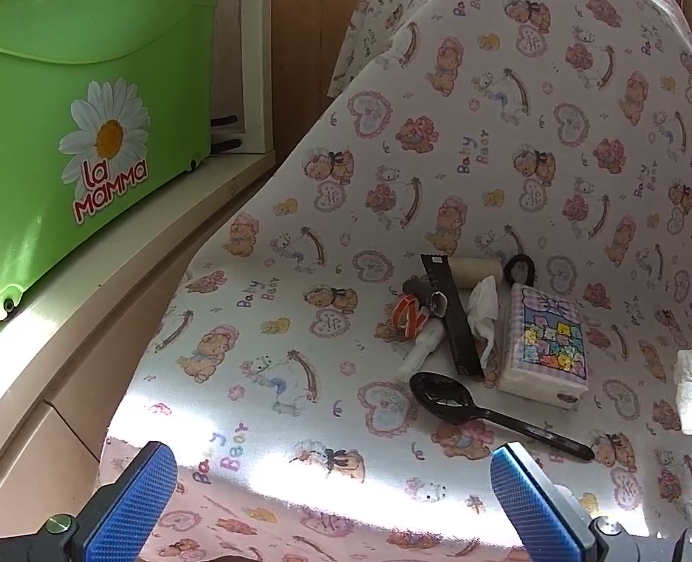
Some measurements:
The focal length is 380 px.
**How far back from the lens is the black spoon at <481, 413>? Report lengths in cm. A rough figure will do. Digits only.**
18

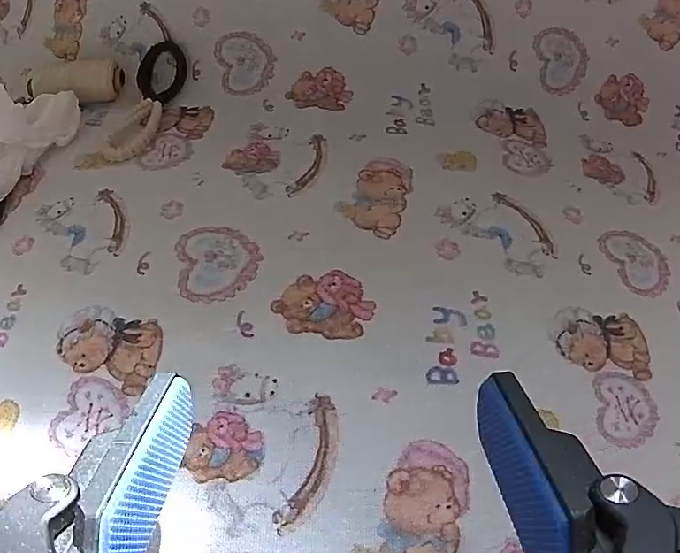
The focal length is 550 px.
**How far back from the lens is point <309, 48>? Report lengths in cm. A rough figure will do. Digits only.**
26

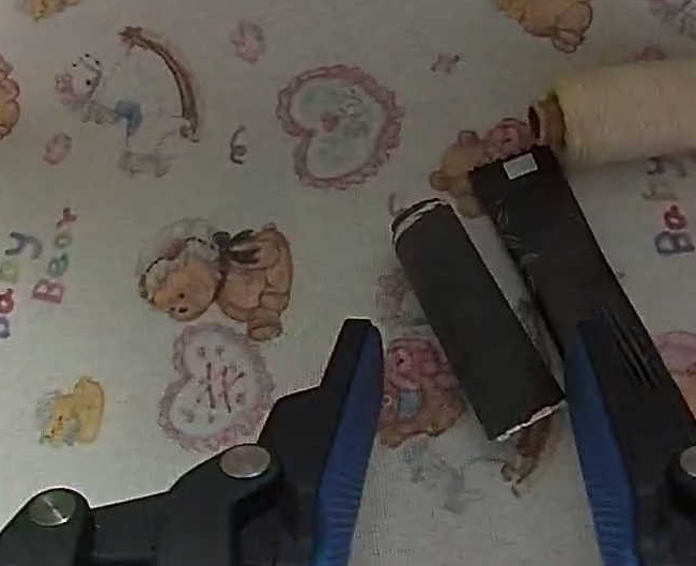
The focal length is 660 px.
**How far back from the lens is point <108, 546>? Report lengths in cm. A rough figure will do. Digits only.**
8

